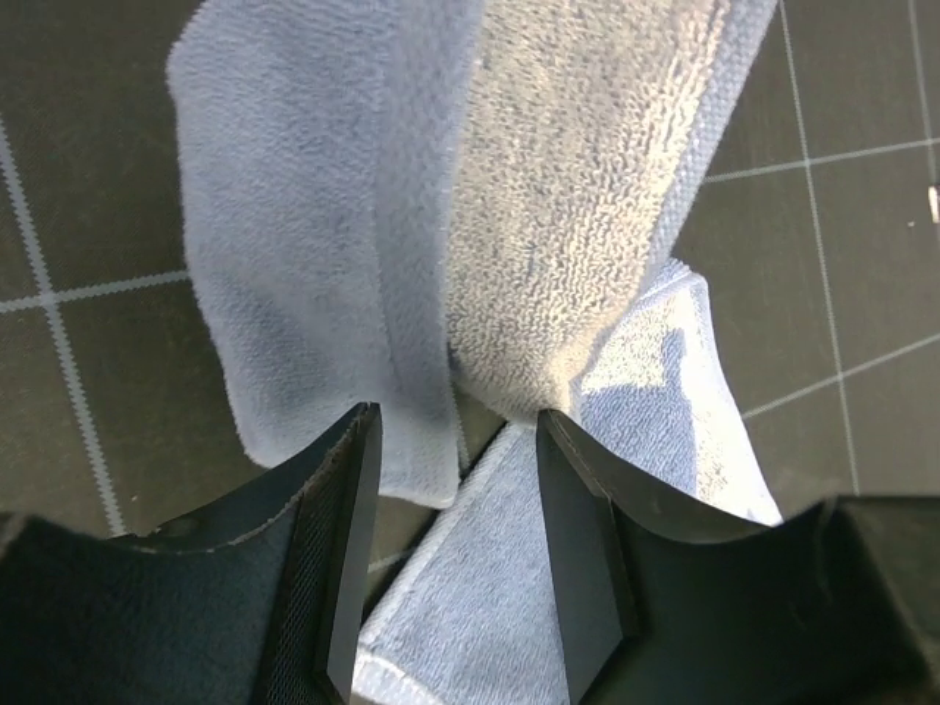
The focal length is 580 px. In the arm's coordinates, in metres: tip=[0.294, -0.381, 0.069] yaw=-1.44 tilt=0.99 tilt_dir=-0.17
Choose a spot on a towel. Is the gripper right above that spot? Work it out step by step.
Towel: pixel (461, 632)
Where the gripper would land: (444, 424)
Offset right in the picture: about 0.025 m
Offset up in the picture: about -0.078 m
Picture right, in the arm's axes = (cos(yaw), sin(yaw)) = (cos(-1.44), sin(-1.44)) = (0.130, -0.991)
Picture up, in the arm's axes = (-sin(yaw), cos(yaw)) = (0.991, 0.130)
Move = offset right * picture right + offset up * picture up = 0.025 * (0.130, -0.991) + (-0.078) * (0.991, 0.130) = (-0.074, -0.035) m
New position = tip + move = (0.294, -0.381) + (-0.074, -0.035) = (0.220, -0.416) m
Distance to move = sqrt((-0.074)^2 + (-0.035)^2) = 0.082 m
Lined up (within 0.02 m)? 0.082 >= 0.02, so no
